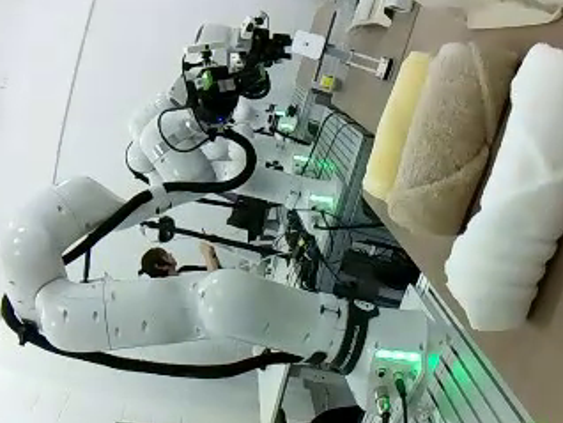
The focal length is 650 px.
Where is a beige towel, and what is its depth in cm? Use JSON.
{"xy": [464, 96], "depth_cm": 63.9}
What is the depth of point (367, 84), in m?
2.35
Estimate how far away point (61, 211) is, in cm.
100.6
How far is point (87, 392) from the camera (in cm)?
374.7
